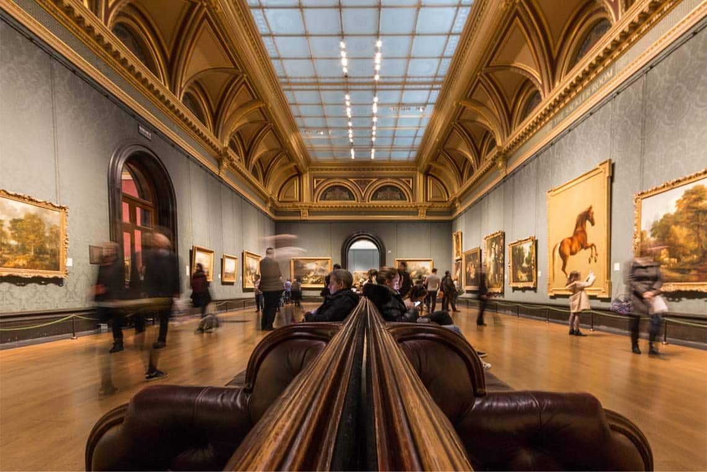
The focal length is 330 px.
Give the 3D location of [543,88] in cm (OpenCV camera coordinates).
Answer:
(558, -433, 959)

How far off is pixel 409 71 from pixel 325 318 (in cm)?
1154

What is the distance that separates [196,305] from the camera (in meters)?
7.38

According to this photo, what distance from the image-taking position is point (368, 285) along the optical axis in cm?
394

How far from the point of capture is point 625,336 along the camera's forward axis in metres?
6.34

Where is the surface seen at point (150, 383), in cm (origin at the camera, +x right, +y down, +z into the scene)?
(-207, 150, 333)

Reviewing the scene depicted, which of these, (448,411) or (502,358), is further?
(502,358)

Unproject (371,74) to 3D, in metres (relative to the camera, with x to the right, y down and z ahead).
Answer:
(0.69, -6.11, 12.34)

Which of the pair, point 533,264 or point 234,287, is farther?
point 234,287

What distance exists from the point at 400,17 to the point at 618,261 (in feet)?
28.5

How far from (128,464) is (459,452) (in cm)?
137

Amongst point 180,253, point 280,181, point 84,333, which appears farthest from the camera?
point 280,181

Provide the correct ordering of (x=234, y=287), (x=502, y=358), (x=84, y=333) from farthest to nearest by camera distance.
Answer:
(x=234, y=287) → (x=84, y=333) → (x=502, y=358)

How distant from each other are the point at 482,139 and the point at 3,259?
16247mm

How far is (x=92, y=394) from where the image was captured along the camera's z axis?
3084 mm

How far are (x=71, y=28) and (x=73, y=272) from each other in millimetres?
4470

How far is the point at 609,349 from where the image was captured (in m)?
5.16

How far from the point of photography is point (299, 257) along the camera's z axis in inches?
823

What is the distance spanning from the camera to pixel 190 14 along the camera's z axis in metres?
8.35

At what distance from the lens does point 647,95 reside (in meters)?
6.17

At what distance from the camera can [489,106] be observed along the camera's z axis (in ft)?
41.6

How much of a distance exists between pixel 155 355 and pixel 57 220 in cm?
385

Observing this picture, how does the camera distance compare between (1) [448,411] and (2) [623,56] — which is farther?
(2) [623,56]
